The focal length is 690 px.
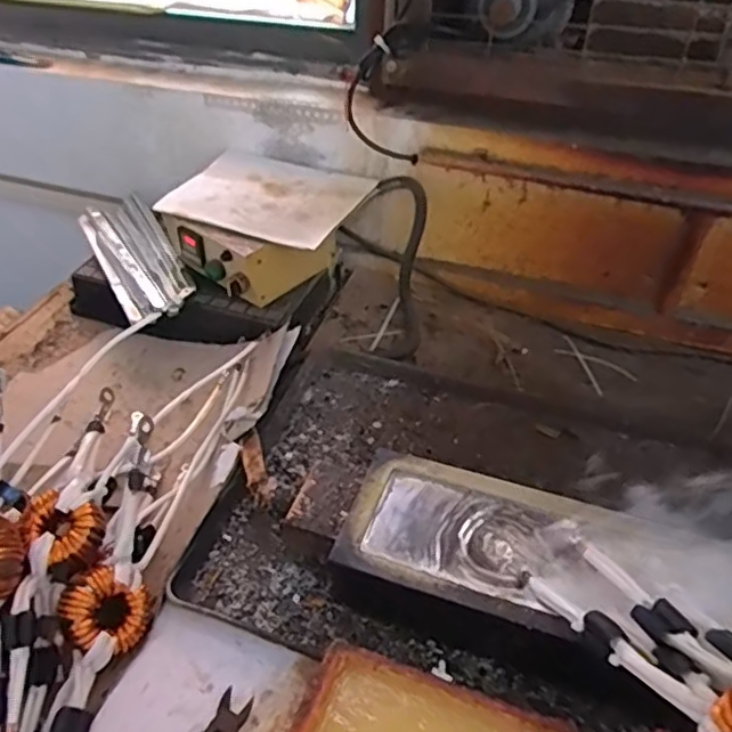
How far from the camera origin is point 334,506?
2.137 ft

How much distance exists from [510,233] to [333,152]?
11.06 inches

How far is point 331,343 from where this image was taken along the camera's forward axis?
0.957 m

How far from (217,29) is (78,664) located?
35.68 inches

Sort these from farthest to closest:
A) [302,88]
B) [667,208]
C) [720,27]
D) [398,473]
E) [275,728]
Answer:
[302,88] > [667,208] > [720,27] > [398,473] > [275,728]

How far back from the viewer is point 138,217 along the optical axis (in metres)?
1.087

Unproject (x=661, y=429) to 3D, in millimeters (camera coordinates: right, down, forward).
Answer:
(345, 76, 840)

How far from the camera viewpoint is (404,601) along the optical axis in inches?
24.93

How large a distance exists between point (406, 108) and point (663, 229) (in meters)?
0.374

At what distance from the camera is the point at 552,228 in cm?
97.6

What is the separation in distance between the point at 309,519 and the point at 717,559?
0.345m

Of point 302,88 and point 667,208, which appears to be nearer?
point 667,208

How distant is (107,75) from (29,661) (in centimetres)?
87.3

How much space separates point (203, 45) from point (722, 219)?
2.543 feet

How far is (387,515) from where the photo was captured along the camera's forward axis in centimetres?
62.6

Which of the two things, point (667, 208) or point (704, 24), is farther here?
point (667, 208)

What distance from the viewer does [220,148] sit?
1075 millimetres

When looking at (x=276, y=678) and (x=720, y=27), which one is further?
(x=720, y=27)

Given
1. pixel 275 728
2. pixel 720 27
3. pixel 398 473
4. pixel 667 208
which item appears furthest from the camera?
pixel 667 208

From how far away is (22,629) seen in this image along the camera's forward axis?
0.571 m

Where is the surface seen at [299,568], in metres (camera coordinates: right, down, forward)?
(-0.068, 0.201, 0.674)

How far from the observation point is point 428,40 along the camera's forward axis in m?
0.883

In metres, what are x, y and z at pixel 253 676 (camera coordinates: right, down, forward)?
(-0.100, 0.273, 0.589)
